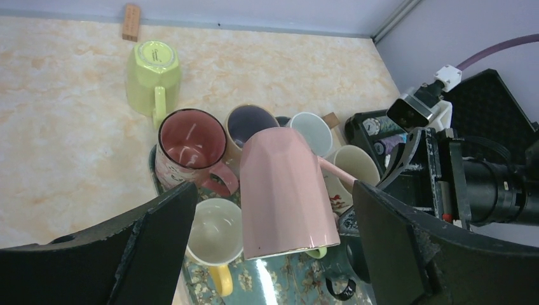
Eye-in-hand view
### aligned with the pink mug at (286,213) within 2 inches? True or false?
false

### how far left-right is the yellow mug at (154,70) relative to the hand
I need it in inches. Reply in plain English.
The arm's lateral step to align the jaws with the yellow mug at (154,70) is 6.6 inches to the left.

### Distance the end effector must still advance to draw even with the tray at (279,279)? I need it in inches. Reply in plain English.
The forward offset of the tray at (279,279) from the gripper's fingertips along the approach axis is 1.9 inches.

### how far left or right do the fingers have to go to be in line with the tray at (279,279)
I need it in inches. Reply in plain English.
Relative to the jaws, the side-to-side position of the tray at (279,279) is 0.4 inches to the right.

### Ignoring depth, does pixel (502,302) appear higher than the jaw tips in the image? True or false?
False.

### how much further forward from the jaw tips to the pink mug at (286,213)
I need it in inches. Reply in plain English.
The approach depth from the fingertips to the pink mug at (286,213) is about 0.8 inches.

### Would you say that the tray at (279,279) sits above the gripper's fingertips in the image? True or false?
False.

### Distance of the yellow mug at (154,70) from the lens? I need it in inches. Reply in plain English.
The depth at the yellow mug at (154,70) is 15.1 inches.

